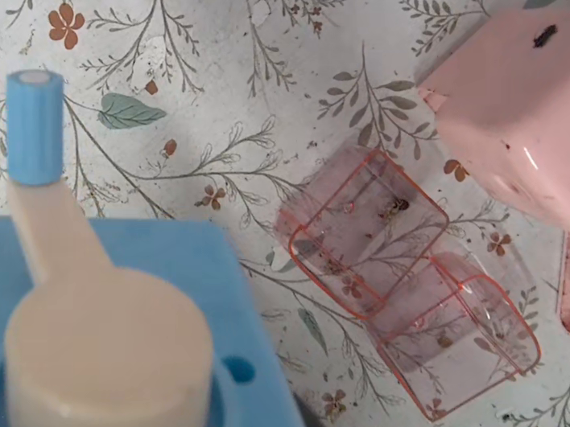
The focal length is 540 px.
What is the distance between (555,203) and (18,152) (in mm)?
199

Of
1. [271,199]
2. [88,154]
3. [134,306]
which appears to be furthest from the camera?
[271,199]

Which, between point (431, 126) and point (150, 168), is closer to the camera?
point (150, 168)

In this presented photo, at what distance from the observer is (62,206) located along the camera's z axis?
91 millimetres

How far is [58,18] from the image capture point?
0.229m

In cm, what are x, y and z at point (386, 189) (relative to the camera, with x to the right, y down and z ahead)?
(4.6, -1.3, 30.2)

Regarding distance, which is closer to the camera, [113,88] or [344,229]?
[113,88]

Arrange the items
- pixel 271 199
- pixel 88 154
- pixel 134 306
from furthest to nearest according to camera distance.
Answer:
pixel 271 199, pixel 88 154, pixel 134 306

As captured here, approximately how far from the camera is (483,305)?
33.8cm

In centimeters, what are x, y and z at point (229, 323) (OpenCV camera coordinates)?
(-1.0, 1.7, 9.5)

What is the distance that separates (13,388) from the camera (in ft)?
0.200

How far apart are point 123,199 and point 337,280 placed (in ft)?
0.390

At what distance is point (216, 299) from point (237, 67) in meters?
0.181

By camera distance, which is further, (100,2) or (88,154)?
(88,154)

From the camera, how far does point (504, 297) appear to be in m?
0.337

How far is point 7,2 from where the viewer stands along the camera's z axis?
0.720 feet

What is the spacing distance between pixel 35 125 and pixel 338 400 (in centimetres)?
27.3

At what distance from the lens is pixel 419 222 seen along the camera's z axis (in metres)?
0.313

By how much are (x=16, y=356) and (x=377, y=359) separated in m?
0.286

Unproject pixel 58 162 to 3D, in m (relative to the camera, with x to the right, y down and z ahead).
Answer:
(-0.043, -0.008, 0.096)

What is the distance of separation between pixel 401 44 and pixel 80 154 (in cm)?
16.4

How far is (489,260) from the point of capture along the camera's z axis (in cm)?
33.1

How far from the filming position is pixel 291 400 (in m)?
0.084
